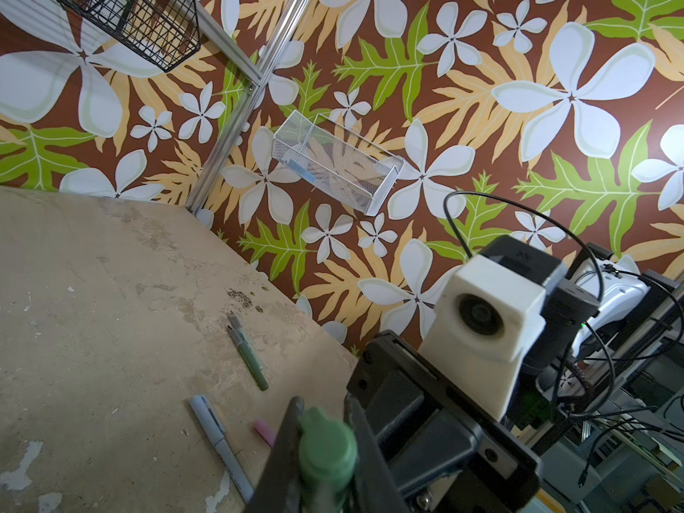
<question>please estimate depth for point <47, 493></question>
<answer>Depth: 19.7 cm.</answer>
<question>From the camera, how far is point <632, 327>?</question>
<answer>Close to 37.8 cm.</answer>
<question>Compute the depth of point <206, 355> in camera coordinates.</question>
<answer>Estimated at 39.9 cm.</answer>
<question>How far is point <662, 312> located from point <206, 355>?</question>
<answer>~57.3 cm</answer>
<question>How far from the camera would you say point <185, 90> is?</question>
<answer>Its depth is about 61.1 cm.</answer>
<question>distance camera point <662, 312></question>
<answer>36.3 cm or so.</answer>
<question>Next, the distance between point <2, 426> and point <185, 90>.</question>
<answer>Just about 62.3 cm.</answer>
